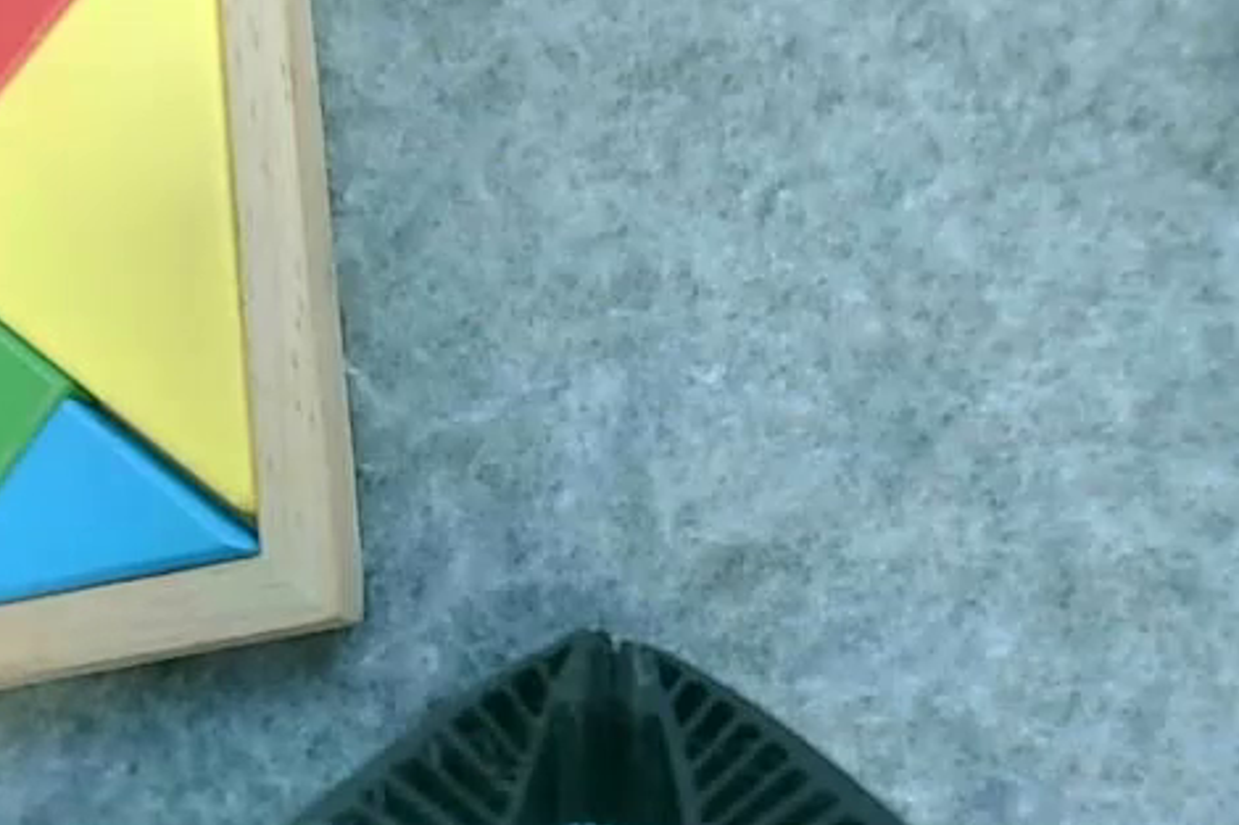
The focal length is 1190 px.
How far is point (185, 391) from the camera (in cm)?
15.0
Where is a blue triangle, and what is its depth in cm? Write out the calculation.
Location: (88, 510)
Endpoints: (53, 415), (85, 586)
Apparent size = sqrt((85 - 53)^2 + (586 - 415)^2) = 174 px
Physical size ≈ 2.3 cm
Distance from the camera = focal length * physical size / apparent size = 1190 * 2.3 / 174 = 15.7 cm
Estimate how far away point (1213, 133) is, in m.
0.148
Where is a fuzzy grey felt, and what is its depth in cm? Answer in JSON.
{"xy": [918, 246], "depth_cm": 15.1}
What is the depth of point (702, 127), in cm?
15.8
